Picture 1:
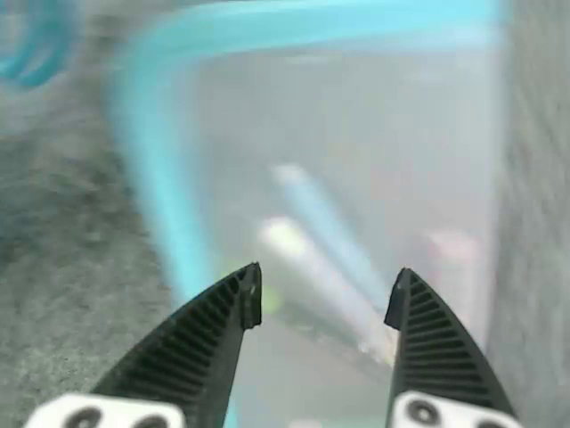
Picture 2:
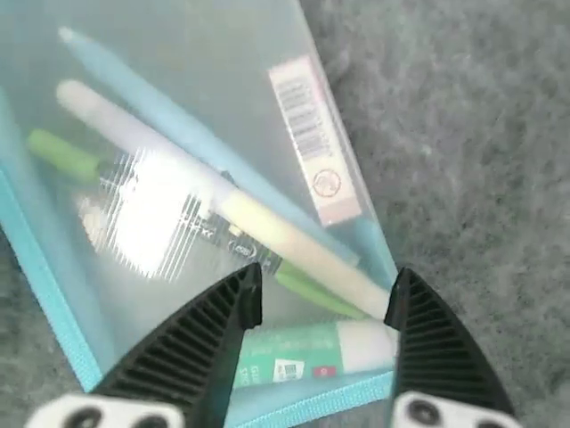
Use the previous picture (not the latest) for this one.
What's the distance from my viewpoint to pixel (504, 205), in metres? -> 0.22
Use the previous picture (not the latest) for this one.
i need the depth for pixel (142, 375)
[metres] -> 0.08
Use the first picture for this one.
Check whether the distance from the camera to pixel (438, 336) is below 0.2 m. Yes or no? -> Yes
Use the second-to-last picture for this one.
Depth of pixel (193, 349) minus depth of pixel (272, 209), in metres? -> -0.11
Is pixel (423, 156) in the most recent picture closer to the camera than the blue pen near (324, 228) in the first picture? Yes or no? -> Yes
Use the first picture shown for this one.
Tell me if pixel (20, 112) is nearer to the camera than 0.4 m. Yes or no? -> Yes
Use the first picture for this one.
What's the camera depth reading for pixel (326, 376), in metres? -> 0.21
